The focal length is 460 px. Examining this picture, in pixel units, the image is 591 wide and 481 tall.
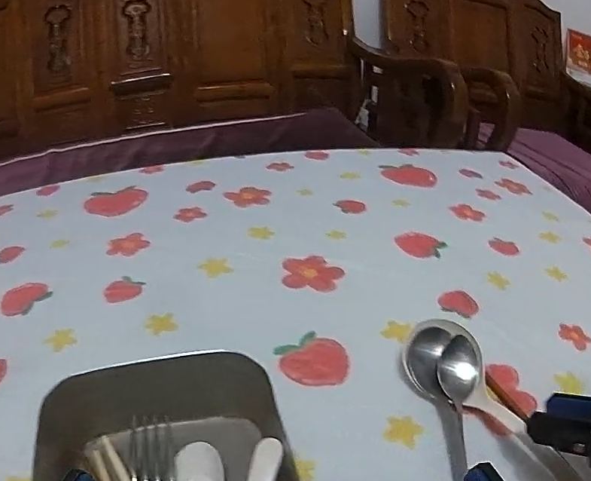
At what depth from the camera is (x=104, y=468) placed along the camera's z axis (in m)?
0.220

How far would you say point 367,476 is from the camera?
23.3 centimetres

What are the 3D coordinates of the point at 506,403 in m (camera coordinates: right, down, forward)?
(0.146, 0.105, 0.279)

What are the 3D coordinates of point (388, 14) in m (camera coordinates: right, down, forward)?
(0.278, -0.702, 1.281)

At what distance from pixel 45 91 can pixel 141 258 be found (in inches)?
38.19

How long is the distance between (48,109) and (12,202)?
27.54 inches

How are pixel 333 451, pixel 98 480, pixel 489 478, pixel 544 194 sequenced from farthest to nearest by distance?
pixel 544 194
pixel 333 451
pixel 98 480
pixel 489 478

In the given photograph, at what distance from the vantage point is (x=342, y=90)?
1.298 meters

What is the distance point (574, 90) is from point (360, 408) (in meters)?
1.580

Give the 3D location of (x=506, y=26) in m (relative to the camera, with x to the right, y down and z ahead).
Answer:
(0.700, -0.762, 1.345)

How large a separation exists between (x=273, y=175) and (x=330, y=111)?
747mm

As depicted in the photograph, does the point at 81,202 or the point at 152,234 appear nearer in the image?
the point at 152,234

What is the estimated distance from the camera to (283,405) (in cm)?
27.7

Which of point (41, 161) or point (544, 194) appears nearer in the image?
point (544, 194)

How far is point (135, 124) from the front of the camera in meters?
1.189

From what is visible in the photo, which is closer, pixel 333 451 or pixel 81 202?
pixel 333 451

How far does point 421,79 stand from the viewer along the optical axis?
2.965 feet

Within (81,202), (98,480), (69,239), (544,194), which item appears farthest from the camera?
(544,194)

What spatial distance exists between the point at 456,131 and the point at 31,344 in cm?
75.7

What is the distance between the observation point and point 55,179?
930mm

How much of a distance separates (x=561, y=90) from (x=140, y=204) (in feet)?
5.055

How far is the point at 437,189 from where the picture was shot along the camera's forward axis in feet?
1.931

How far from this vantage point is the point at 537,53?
1.391 meters
